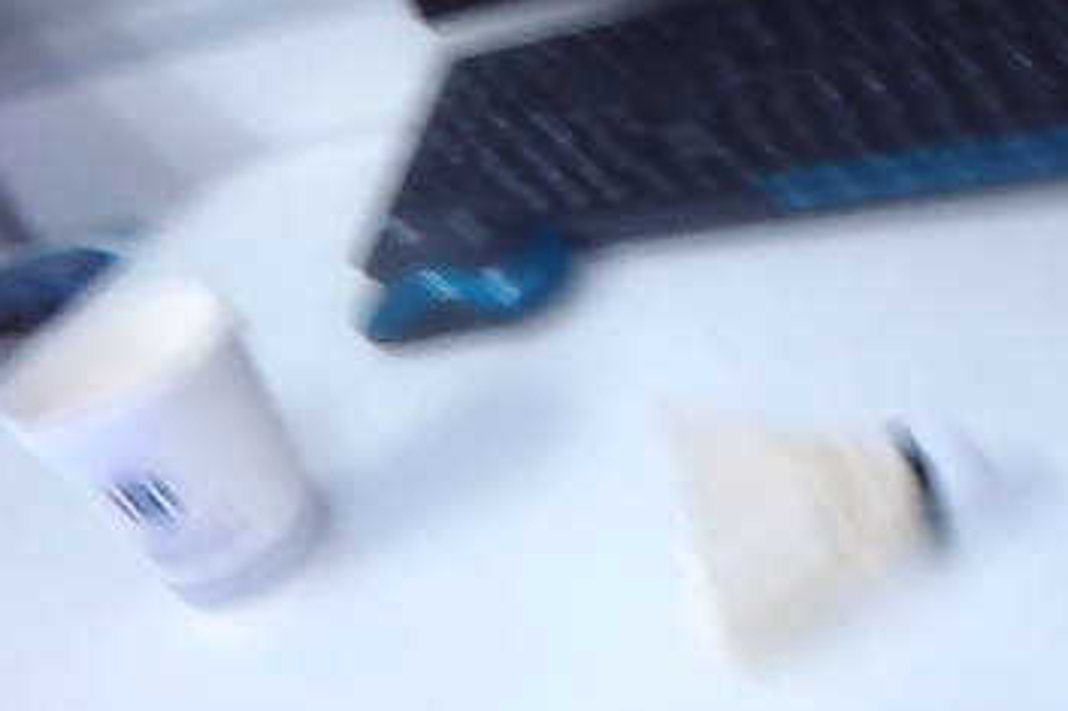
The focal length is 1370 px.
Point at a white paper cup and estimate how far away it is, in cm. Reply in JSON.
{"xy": [140, 397], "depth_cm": 39.5}
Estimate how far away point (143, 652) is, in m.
0.463
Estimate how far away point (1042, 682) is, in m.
0.322
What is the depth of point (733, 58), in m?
0.586
